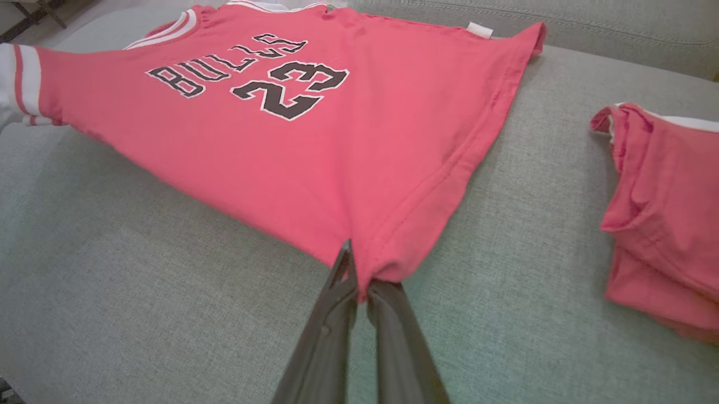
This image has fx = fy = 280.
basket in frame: No
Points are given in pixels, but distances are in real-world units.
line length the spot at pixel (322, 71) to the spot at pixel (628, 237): 25.4 centimeters
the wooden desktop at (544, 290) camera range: No wooden desktop visible
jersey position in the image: (314, 140)
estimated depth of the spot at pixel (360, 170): 17.0 centimeters
